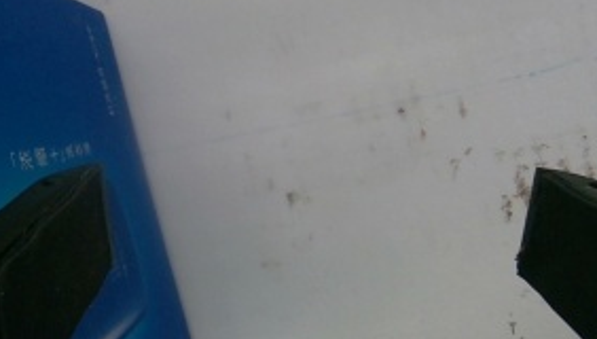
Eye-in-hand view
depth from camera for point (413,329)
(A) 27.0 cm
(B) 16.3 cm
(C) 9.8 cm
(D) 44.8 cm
A
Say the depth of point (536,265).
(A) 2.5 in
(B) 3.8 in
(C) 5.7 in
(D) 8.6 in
B
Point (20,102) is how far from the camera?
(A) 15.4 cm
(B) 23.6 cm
A
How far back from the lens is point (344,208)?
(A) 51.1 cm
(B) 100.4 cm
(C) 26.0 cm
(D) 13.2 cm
C
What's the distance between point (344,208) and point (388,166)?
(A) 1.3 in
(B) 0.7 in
A
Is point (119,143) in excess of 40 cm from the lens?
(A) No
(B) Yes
A
